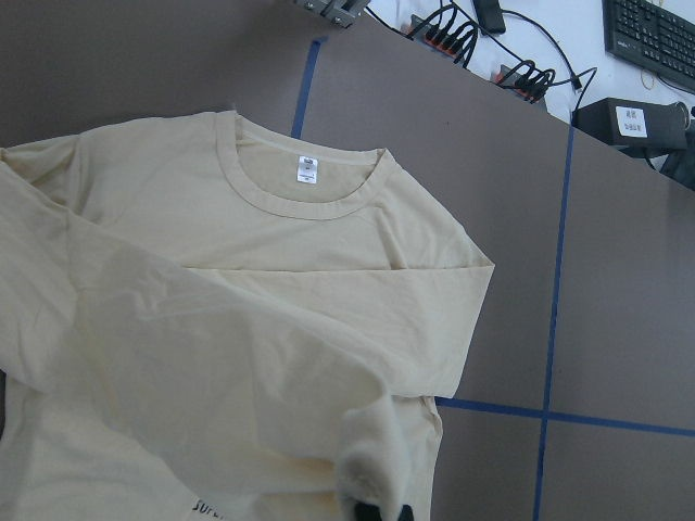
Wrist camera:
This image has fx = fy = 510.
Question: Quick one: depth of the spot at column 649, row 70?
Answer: roughly 39.9 inches

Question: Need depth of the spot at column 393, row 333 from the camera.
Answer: roughly 21.1 inches

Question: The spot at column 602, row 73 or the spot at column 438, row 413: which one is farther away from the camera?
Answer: the spot at column 602, row 73

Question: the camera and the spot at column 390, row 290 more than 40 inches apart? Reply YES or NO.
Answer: NO

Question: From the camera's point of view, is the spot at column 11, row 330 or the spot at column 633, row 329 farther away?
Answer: the spot at column 633, row 329

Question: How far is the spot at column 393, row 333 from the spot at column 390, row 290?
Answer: roughly 1.8 inches

